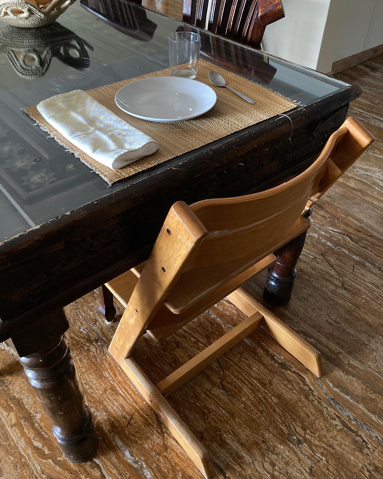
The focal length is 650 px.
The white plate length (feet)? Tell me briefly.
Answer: 0.7 feet.
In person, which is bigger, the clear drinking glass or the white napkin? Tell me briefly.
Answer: The white napkin, I'd say.
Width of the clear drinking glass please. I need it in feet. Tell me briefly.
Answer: Best guess: 0.2 feet.
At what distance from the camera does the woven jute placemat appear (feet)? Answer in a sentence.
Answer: The woven jute placemat sits about 4.0 feet away.
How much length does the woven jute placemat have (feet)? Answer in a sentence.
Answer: It's 1.4 feet long.
